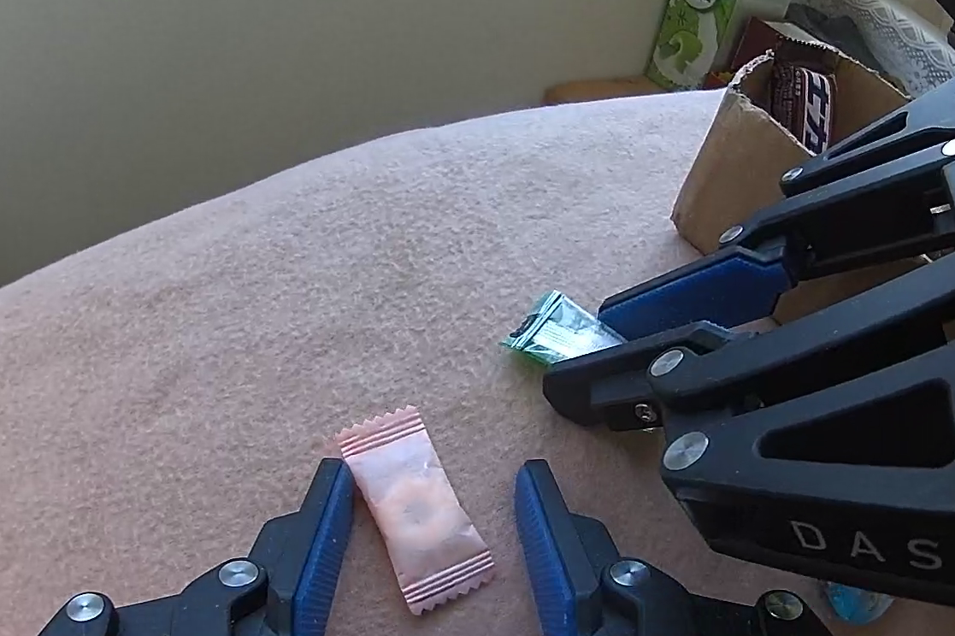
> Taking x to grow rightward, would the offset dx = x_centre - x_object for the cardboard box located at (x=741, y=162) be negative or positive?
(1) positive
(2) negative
2
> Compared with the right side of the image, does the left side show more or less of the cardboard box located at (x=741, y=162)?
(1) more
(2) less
2
